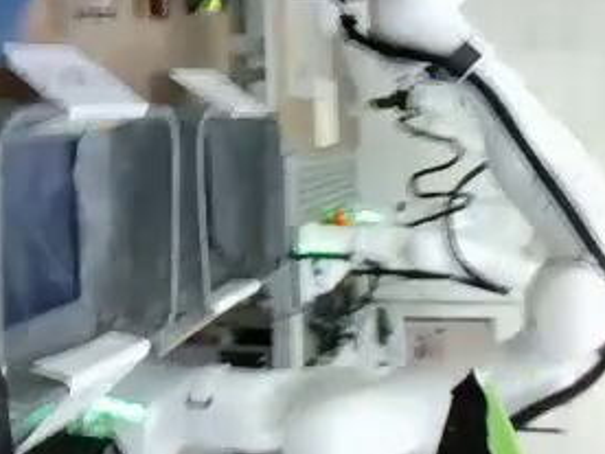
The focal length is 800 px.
Query: Of the two, the spot at 595,5 and the spot at 325,240, which is closest to the camera?
Result: the spot at 325,240
Query: Would the spot at 599,55 be more than 100 centimetres from the camera in this shot?
Result: yes
Query: Distance, the spot at 323,321 to the spot at 29,71? No need to be exact. Write numbers in words.
Result: one hundred eighty-six centimetres
Query: Say which is nearer to the lens: the spot at 29,71 or the spot at 426,42.
Result: the spot at 29,71
Query: From this vantage point, how far off is the spot at 323,321? No need to be exact. Write numbers in words.
Result: two hundred thirty-seven centimetres
Query: distance from camera to the spot at 259,229? No need to be exact. Write numbers in words.
Result: one hundred nine centimetres
